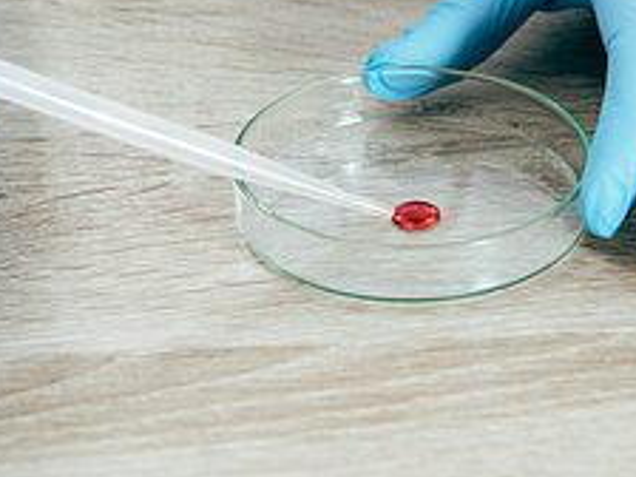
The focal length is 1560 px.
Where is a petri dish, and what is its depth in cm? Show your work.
Pixel: (418, 160)
Edge pixels: (237, 188), (580, 177)
Apparent size = √((580 - 237)² + (188 - 177)²) = 343 px
Physical size ≈ 8.8 cm
Distance from the camera = focal length × physical size / apparent size = 1560 × 8.8 / 343 = 40.0 cm
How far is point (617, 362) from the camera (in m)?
0.339
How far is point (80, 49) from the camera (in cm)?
46.1
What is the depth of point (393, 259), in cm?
36.3
